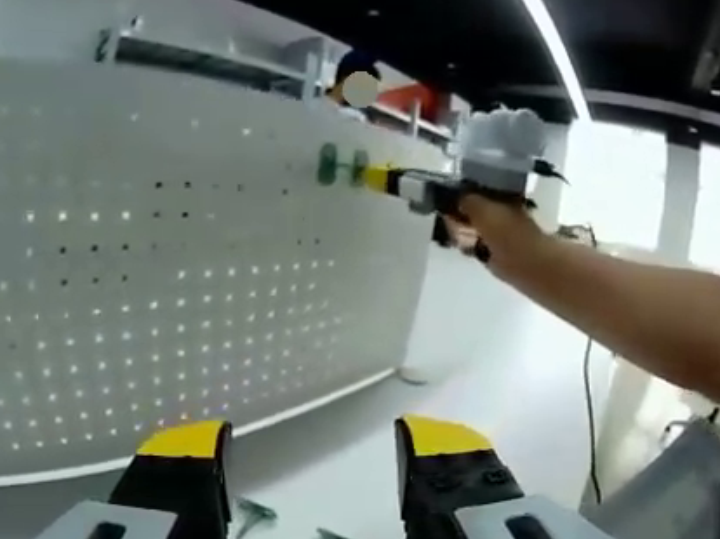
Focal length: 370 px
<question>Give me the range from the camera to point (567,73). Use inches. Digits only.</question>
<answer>123.3</answer>
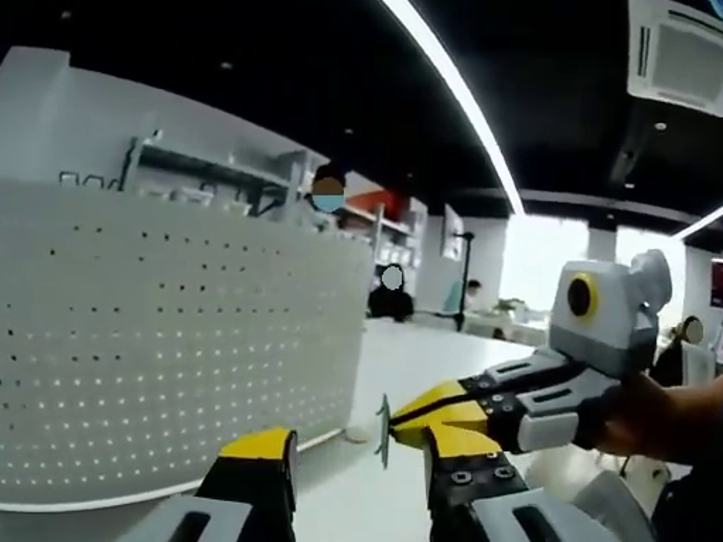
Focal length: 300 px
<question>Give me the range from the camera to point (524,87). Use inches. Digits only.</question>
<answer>85.9</answer>
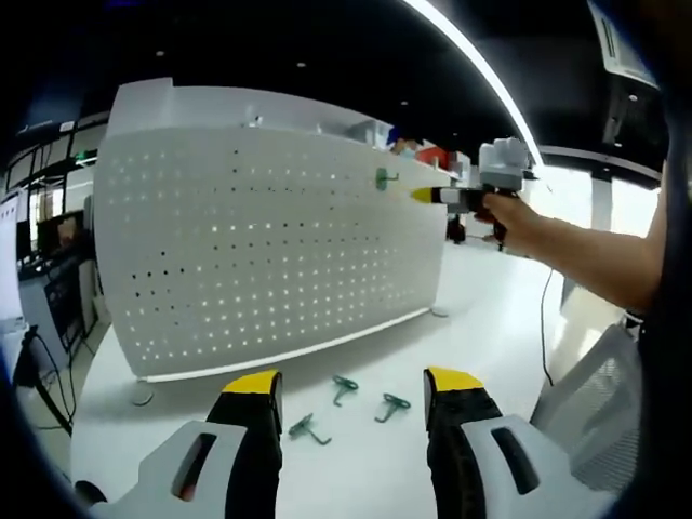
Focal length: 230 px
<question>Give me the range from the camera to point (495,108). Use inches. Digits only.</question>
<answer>98.1</answer>
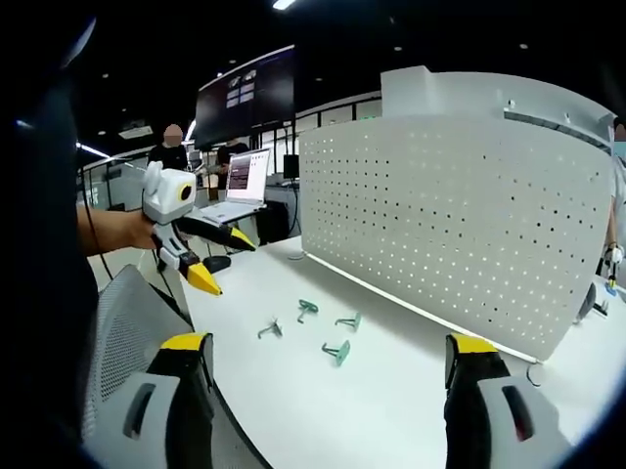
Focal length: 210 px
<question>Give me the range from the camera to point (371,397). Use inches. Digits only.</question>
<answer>8.4</answer>
